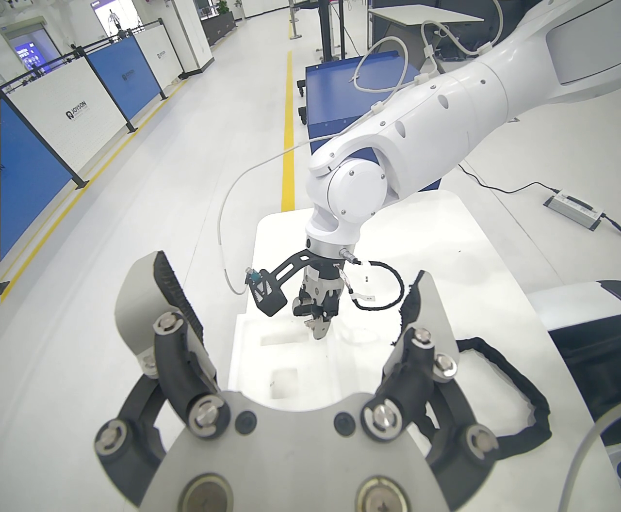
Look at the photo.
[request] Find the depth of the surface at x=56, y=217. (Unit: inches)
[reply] 91.0 in.
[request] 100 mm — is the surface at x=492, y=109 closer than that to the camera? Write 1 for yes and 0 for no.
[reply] 0
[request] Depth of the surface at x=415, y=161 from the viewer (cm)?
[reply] 25.7 cm.
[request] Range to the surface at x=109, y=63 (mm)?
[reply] 3047 mm.
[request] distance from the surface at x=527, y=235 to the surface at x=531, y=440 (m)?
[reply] 1.364 m.
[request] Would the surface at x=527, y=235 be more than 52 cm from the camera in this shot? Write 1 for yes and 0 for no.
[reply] 1
